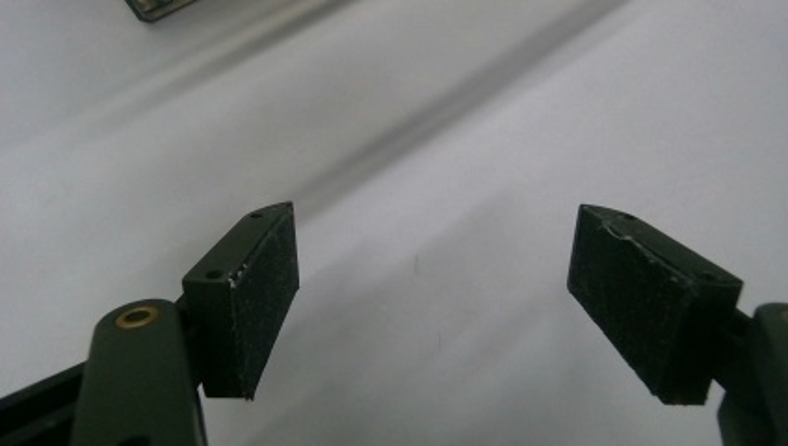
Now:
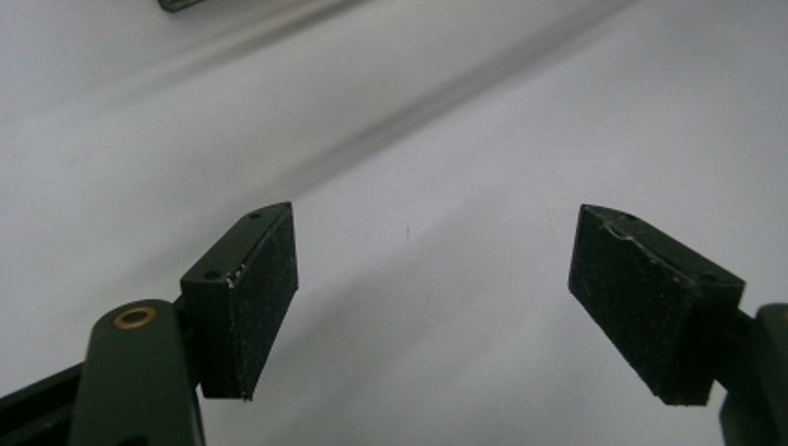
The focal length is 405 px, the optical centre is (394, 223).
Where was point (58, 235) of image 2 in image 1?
[43, 279]
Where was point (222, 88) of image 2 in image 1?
[208, 106]
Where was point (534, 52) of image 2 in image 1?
[548, 45]
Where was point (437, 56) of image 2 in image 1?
[441, 56]
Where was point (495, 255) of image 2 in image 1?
[509, 283]
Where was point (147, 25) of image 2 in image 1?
[126, 38]
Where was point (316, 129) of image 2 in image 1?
[311, 147]
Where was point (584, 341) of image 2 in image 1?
[610, 378]
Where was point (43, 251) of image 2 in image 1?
[29, 298]
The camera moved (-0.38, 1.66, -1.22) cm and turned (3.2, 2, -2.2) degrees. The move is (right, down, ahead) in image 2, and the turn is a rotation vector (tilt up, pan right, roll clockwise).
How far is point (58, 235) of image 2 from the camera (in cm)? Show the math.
Match in image 1: (43, 279)
Lens distortion: small
Without the rotation = (43, 279) rotated by (-3.2, -2, 2.2) degrees = (12, 290)
Parallax in y = 290 − 235 = 55 px
Pixels from centre = 290 − 223 = 67 px
Depth = (focal length × move down − pixels from centre × move ahead) ÷ parallax = (405 × 1.66 − 67 × (-1.22)) ÷ 55 = (672.3 − (-81.74)) ÷ 55 = 754.04 ÷ 55 = 13.7 cm
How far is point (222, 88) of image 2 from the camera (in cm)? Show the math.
Match in image 1: (208, 106)
Lens distortion: small
Without the rotation = (208, 106) rotated by (-3.2, -2, 2.2) degrees = (198, 121)
Parallax in y = 121 − 88 = 33 px
Pixels from centre = 121 − 223 = -102 px
Depth = (focal length × move down − pixels from centre × move ahead) ÷ parallax = (405 × 1.66 − (-102) × (-1.22)) ÷ 33 = (672.3 − 124.44) ÷ 33 = 547.86 ÷ 33 = 16.6 cm
